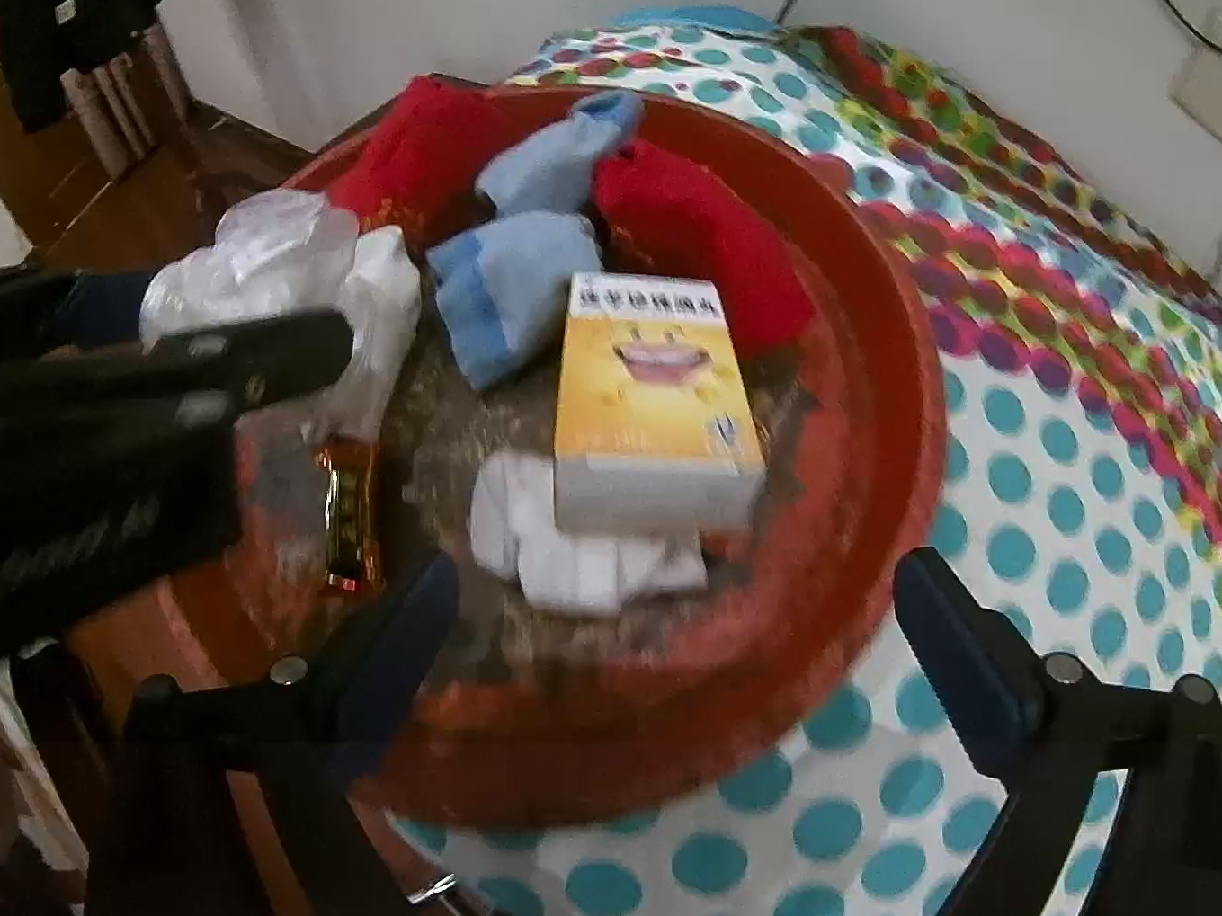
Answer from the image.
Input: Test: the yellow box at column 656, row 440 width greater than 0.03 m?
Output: yes
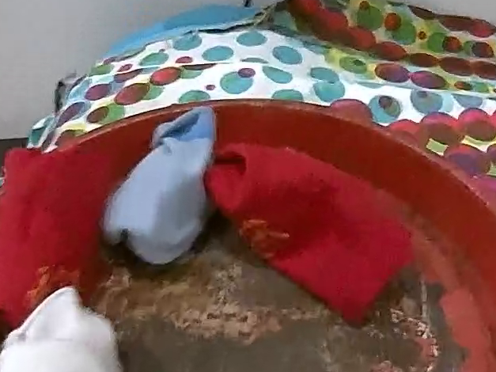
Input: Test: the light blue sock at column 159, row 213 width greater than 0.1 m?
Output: no
